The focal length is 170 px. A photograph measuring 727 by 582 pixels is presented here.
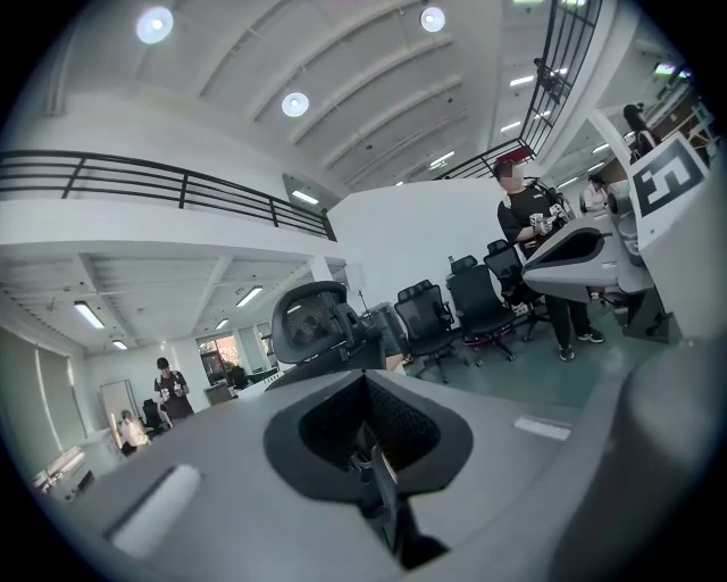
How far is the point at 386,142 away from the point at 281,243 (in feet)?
17.819

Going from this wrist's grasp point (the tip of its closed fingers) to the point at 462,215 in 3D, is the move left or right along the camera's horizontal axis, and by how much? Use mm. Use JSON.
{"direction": "right", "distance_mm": 1669}

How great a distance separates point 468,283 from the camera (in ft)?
6.160

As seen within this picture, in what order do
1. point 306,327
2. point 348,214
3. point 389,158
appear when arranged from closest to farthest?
point 306,327, point 348,214, point 389,158

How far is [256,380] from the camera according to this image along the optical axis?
4875 mm

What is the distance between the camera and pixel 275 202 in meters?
2.794

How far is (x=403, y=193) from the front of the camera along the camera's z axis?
3001mm

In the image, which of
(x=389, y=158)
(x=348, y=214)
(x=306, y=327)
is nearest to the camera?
(x=306, y=327)

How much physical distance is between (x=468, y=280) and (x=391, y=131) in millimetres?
5678

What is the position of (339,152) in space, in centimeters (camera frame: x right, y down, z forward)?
(-75.3, -433.8, 468.8)

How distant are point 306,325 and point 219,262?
2.496 m

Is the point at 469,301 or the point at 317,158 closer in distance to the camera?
the point at 469,301

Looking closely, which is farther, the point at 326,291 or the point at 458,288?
the point at 458,288

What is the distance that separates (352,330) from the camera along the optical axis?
1.332ft

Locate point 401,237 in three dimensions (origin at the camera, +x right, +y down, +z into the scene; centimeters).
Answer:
(72.6, -92.8, 307.0)

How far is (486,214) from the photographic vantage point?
7.577 ft

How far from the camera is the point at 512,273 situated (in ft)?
5.528

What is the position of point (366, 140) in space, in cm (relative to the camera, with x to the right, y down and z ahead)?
(12.8, -477.7, 457.7)

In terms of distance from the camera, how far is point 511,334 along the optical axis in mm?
1689

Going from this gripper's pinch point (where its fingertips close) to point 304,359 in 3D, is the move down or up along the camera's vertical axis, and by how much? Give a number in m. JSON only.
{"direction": "down", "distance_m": 0.105}

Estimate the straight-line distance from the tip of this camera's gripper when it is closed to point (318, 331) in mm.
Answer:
332

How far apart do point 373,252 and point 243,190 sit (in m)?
2.559

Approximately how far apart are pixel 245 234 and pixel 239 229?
0.110 metres

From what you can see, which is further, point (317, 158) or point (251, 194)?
point (317, 158)

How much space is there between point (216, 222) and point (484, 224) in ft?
12.221

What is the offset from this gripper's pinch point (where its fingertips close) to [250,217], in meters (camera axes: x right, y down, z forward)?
(-1.711, -1.109, 2.126)

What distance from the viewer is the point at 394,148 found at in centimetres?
511.3
